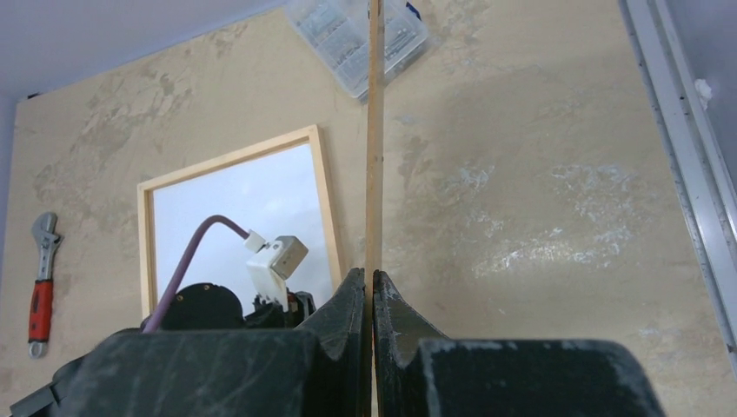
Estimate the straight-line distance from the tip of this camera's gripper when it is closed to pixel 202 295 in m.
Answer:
0.209

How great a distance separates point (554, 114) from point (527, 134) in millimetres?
40

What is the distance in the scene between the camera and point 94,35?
2.137ft

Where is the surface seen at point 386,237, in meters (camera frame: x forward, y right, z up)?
(0.505, 0.014, -0.032)

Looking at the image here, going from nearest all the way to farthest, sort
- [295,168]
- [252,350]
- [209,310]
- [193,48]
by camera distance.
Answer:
[252,350]
[209,310]
[295,168]
[193,48]

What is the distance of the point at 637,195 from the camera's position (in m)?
0.427

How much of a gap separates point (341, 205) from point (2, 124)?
77.9cm

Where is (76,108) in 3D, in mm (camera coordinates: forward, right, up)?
(732, -588, 207)

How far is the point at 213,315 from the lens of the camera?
0.973 feet

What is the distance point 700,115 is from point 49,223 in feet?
3.332

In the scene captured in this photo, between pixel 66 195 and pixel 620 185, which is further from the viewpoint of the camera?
pixel 66 195

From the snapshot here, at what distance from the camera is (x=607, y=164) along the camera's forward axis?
44.2 centimetres

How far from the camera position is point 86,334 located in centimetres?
62.8

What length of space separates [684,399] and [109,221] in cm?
84.9

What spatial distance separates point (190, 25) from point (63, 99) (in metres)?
0.329

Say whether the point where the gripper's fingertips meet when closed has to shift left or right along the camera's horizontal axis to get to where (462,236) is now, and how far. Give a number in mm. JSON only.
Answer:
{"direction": "right", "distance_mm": 112}

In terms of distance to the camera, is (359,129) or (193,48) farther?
(193,48)

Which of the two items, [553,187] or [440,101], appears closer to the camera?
[553,187]

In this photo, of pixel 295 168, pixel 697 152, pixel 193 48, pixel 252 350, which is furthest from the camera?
pixel 193 48

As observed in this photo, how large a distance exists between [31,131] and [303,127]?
62.1 centimetres

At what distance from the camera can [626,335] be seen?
0.408m

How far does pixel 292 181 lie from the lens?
22.06 inches

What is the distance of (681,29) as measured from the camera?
46.2cm

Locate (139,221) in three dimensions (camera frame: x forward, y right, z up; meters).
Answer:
(0.629, -0.397, -0.012)

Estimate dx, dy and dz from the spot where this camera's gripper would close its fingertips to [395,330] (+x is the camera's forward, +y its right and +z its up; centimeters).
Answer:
(-6.5, 0.6, 0.0)

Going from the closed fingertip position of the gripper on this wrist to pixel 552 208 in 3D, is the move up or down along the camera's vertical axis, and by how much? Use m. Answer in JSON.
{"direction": "up", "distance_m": 0.033}

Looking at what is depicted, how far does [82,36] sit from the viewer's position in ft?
2.135
